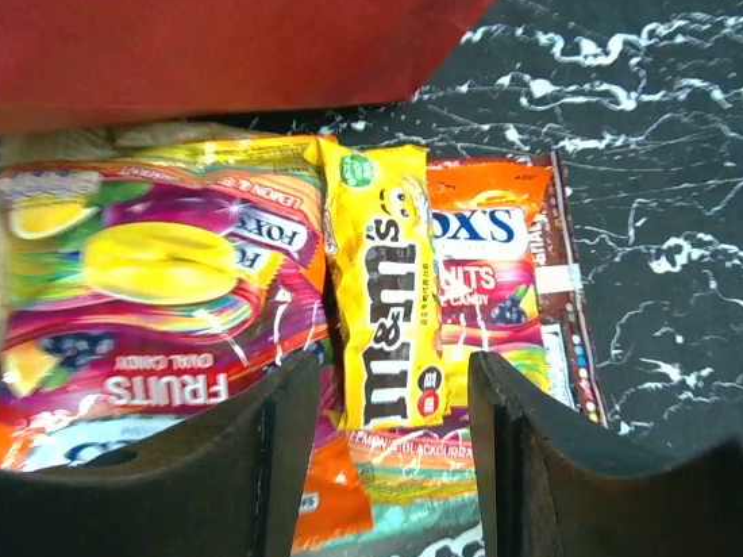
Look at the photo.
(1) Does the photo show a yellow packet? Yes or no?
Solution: Yes
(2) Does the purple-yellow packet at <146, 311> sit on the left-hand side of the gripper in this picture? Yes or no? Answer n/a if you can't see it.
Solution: Yes
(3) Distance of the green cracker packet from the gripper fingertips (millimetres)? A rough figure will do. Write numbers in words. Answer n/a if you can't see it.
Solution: n/a
